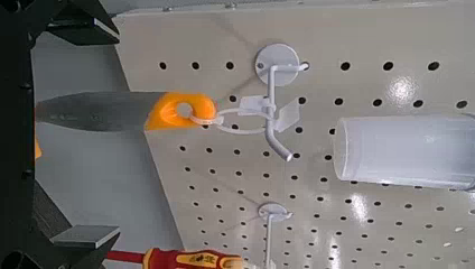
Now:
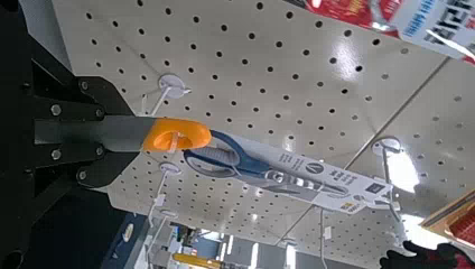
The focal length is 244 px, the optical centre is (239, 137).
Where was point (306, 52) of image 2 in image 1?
hidden
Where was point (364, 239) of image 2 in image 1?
out of view
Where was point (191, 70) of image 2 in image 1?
[292, 196]
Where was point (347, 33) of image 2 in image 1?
out of view
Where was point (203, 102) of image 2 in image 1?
[307, 221]
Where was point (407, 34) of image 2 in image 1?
out of view
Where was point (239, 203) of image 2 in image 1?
out of view
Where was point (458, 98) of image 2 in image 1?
out of view
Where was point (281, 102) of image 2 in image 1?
[402, 210]
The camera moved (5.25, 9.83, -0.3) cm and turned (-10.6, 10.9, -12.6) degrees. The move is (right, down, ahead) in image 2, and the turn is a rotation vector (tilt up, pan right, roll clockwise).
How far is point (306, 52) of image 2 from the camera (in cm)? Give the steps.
Match in image 1: hidden, so can't triangulate
Depth ≈ 24.6 cm
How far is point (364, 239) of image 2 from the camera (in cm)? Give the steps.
Match in image 1: out of view, so can't triangulate
Depth ≈ 49.5 cm
